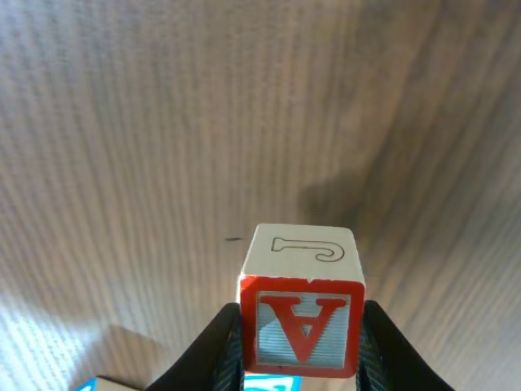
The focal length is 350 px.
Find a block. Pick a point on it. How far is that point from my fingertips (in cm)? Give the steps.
Where the fingertips would meet: pixel (293, 321), depth ~ 9.5 cm
Block: pixel (300, 293), depth ~ 8.3 cm
Ahead = object depth - fingertip depth = 8.3 - 9.5 = -1.2 cm
Right of the fingertips ~ 0.2 cm
Down from the fingertips ~ -1.1 cm
Straight-line distance = sqrt(ahead**2 + right**2 + down**2) = sqrt((-1.2)**2 + 0.2**2 + (-1.1)**2) = 1.6 cm
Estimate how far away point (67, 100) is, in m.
0.101
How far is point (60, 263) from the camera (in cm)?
13.6
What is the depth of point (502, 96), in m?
0.120
